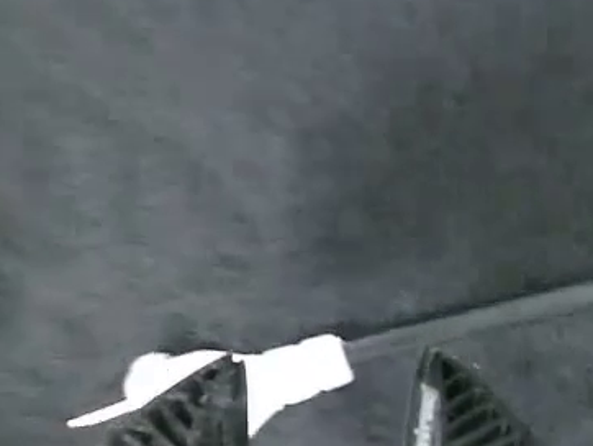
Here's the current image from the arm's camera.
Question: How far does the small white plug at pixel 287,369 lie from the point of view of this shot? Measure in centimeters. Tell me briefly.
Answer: The depth is 14.8 centimeters.

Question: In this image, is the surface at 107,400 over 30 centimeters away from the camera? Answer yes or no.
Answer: no

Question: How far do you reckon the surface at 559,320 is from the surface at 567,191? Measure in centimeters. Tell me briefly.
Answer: Around 2.5 centimeters.

